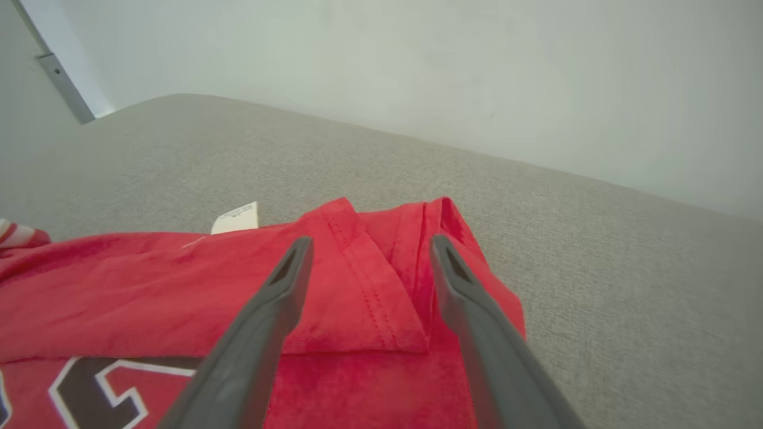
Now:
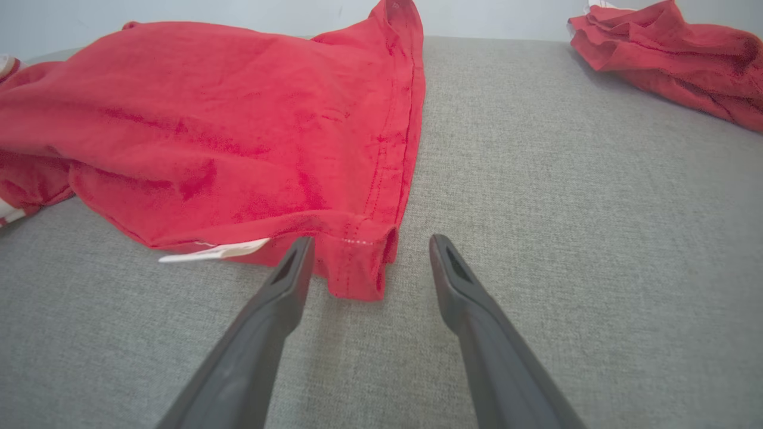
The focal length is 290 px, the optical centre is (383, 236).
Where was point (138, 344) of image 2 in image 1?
out of view
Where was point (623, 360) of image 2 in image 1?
out of view
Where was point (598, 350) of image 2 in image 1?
out of view
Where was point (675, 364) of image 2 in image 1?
out of view
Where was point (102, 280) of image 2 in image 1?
out of view
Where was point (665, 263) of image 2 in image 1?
out of view
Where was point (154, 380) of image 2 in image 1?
out of view
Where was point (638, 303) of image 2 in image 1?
out of view
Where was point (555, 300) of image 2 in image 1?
out of view
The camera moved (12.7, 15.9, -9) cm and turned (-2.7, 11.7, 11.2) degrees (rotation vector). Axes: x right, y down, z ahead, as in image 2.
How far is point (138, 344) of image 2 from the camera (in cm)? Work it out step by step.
Match in image 1: out of view, so can't triangulate
Depth by eye ≈ 13.1 cm
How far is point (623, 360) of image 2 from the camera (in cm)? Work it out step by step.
Match in image 1: out of view, so can't triangulate
Depth by eye ≈ 11.3 cm
